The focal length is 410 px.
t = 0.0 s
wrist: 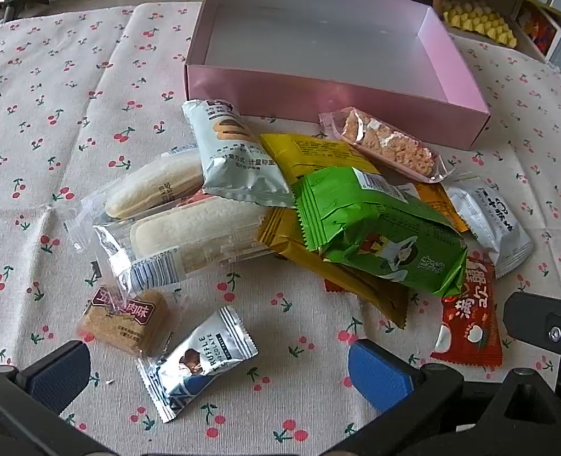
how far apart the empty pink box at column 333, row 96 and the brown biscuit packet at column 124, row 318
Approx. 8.3in
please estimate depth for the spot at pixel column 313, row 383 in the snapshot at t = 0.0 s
Approx. 8.1in
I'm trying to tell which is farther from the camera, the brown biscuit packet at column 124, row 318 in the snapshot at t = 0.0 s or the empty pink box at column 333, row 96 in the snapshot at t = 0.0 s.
The empty pink box
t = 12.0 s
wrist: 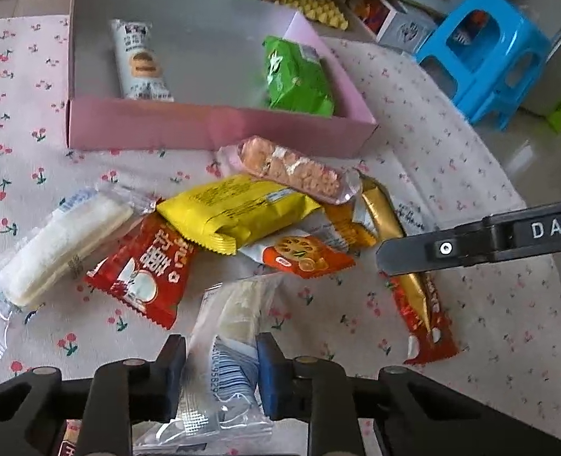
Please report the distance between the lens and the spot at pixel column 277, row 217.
Approx. 9.5in
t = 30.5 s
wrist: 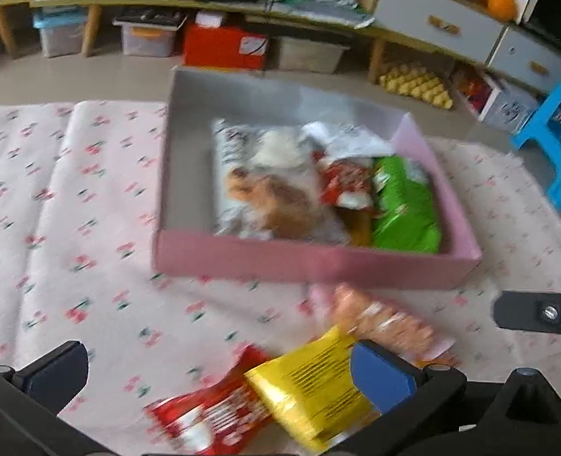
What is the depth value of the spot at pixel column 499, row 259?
Approx. 14.5in
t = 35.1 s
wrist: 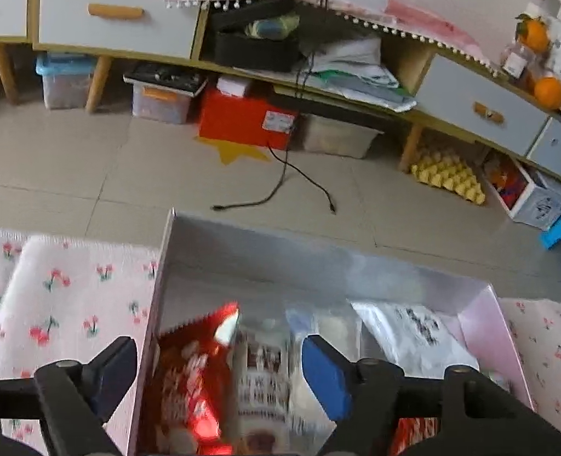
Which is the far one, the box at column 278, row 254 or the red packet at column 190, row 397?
The box
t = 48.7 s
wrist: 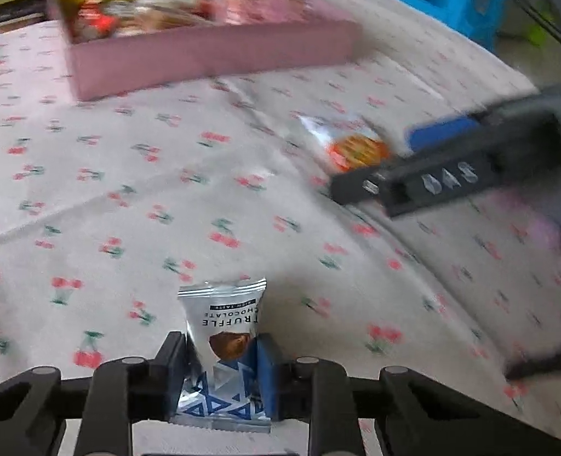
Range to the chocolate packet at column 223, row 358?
Approx. 5.1in
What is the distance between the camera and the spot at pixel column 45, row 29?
Approx. 13.0in
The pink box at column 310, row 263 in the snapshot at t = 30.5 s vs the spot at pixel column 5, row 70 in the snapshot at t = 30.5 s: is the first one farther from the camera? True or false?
False
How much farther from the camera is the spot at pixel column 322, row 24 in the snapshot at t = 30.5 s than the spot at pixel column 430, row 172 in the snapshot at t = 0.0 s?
28.5in
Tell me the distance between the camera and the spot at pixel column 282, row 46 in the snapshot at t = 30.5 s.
Approx. 42.0in
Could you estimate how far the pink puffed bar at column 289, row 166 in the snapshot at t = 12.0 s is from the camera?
Approx. 10.6in
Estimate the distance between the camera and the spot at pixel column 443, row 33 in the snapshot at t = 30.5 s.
Approx. 41.6in
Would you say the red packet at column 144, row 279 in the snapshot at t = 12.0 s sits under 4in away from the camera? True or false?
False
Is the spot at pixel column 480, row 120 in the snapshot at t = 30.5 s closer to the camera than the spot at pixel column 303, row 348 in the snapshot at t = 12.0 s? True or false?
False
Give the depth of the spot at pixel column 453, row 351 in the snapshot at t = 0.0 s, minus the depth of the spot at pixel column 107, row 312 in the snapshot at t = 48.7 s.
2.4in
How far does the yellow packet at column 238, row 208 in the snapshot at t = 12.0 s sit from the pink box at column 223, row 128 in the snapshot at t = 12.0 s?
Approx. 2.9in
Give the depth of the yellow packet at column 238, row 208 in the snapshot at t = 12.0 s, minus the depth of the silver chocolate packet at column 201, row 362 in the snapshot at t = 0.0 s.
1.8in
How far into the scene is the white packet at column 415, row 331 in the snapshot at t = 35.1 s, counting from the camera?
Approx. 9.4in
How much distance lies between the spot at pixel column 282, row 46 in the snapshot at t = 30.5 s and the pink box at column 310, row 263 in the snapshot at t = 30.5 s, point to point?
Approx. 37.9in
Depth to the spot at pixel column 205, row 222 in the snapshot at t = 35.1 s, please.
Approx. 8.8in
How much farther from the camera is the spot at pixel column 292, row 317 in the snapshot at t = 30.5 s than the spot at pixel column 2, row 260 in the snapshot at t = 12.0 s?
3.3in
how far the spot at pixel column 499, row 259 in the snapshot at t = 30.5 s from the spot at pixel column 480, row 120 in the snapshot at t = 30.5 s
Approx. 45.1in
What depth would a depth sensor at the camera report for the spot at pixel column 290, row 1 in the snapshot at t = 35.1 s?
Approx. 29.8in
